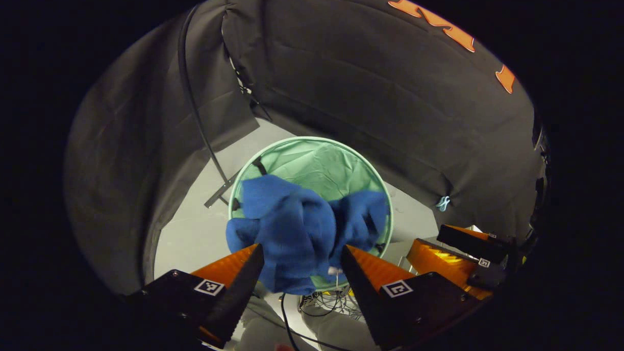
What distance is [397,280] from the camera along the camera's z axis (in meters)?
0.074

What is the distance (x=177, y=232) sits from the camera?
0.423 m

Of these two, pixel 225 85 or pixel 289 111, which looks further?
pixel 289 111

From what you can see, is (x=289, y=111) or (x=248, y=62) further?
(x=289, y=111)

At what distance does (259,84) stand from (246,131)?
0.261 metres

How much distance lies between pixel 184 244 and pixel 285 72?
0.859 metres

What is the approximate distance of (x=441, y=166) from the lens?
57.2 cm

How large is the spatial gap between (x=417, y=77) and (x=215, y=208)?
899mm

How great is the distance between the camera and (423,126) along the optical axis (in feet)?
1.664

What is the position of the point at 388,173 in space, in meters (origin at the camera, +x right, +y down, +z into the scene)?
(0.389, -0.015, 0.765)

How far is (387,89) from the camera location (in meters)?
0.460

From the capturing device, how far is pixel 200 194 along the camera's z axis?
523 mm

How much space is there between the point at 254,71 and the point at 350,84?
417 millimetres

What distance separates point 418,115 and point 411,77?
17.0 cm

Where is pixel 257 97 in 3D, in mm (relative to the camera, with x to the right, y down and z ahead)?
(-254, -425, 662)

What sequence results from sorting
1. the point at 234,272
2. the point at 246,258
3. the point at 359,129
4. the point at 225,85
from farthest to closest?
the point at 359,129, the point at 225,85, the point at 246,258, the point at 234,272

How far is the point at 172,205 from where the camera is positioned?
451 mm

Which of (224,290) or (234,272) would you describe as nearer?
(224,290)

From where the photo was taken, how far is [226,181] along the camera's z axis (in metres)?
0.552

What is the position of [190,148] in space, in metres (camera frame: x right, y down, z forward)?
(-0.472, -0.125, 0.501)

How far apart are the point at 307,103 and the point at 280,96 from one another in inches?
5.26

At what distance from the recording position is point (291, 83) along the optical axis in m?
0.582

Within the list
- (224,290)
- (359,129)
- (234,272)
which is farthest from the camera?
(359,129)
